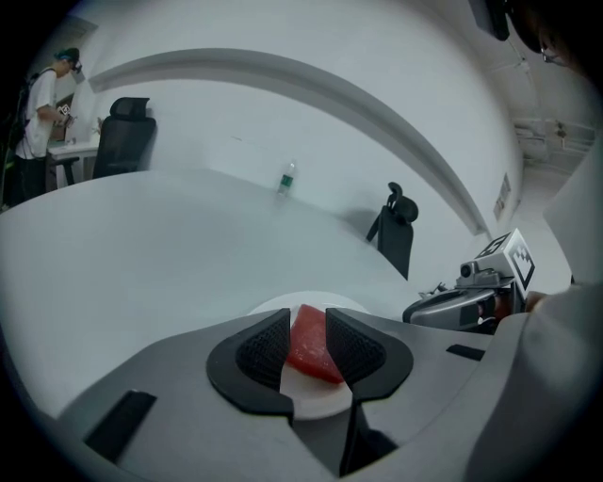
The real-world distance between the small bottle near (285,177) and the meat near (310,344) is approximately 80 cm.
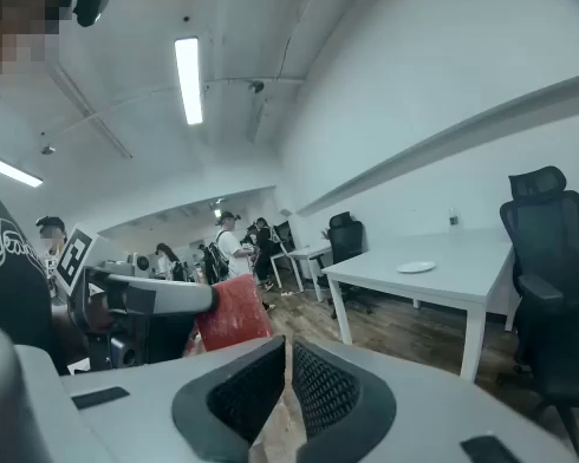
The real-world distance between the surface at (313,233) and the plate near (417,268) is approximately 267 cm.
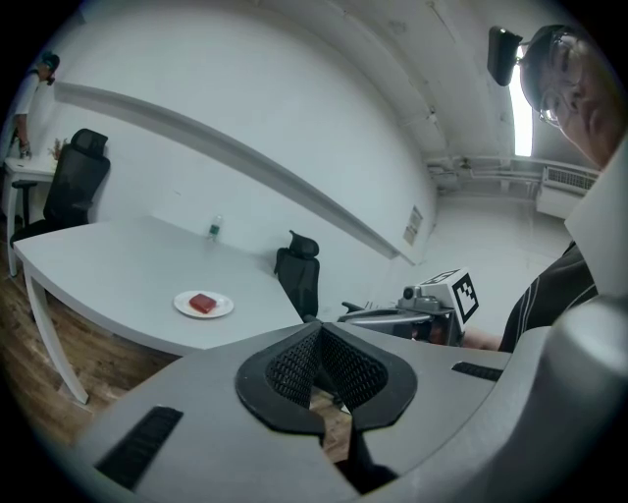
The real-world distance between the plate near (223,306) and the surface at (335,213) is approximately 129 cm.
